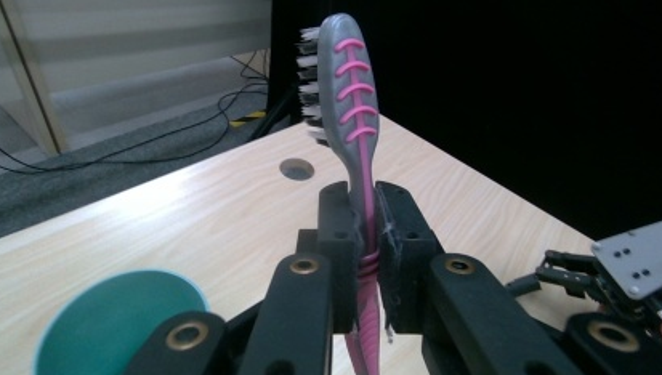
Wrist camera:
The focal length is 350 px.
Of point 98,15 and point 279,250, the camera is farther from point 98,15.
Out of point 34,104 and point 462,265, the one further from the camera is point 34,104.
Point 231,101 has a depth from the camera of 185 centimetres.
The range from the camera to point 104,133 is 143 centimetres.
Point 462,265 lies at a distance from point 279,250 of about 32 centimetres.
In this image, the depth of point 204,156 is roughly 149 centimetres.
